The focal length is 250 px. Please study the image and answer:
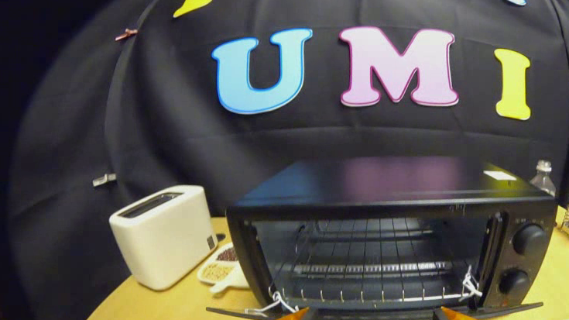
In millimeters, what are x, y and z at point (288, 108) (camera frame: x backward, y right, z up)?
(-736, 3, 173)

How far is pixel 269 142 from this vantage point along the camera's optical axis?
0.761 meters

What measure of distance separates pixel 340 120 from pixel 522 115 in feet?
2.034

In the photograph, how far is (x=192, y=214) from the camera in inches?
19.57

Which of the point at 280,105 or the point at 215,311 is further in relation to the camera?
the point at 280,105

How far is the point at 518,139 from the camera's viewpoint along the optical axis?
1.877 ft

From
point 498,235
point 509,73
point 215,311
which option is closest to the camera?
point 498,235

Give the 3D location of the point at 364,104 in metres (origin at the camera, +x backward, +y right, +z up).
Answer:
(-0.687, 0.213, 0.185)

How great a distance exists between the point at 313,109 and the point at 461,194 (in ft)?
1.898

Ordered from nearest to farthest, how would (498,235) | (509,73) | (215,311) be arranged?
(498,235) < (215,311) < (509,73)

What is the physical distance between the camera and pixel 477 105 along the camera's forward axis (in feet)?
1.975

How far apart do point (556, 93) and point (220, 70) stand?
3.879 feet

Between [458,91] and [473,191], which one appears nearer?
[473,191]

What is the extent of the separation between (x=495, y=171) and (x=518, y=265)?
0.478ft

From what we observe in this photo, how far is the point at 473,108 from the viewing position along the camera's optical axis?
1.990ft

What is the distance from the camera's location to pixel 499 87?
0.573 meters

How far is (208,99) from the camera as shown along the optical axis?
0.787 metres

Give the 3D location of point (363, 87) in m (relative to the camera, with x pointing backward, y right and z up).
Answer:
(-0.682, 0.206, 0.243)

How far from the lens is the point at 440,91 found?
626mm

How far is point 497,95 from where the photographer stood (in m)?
0.579

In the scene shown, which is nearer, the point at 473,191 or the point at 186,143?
the point at 473,191

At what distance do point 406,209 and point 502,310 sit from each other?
21.5cm

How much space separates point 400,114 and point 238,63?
0.535 meters
